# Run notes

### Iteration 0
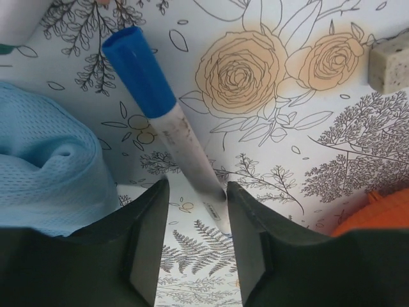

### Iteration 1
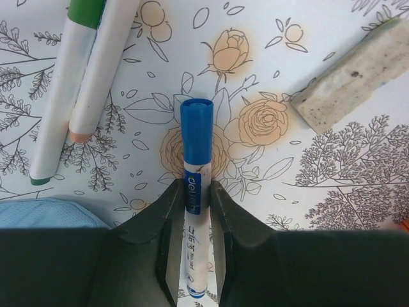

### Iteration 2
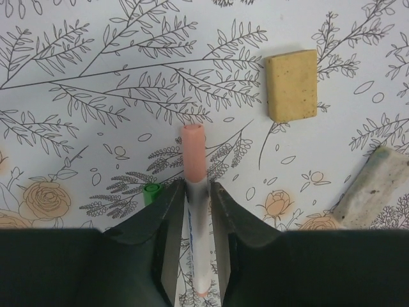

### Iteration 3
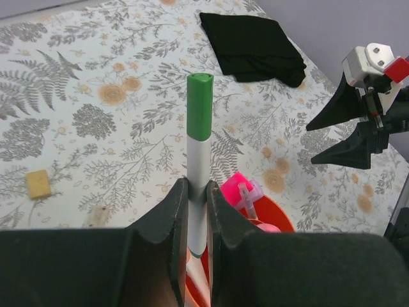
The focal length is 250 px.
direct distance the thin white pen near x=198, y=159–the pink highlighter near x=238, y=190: 0.151 m
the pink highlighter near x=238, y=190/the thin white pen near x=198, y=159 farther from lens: The pink highlighter
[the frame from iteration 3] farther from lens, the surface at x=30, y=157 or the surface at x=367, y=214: The surface at x=367, y=214
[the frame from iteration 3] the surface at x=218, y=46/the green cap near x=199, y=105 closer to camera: The green cap near x=199, y=105
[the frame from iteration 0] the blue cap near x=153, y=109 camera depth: 0.096 m
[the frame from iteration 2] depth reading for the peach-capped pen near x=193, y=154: 0.135 m
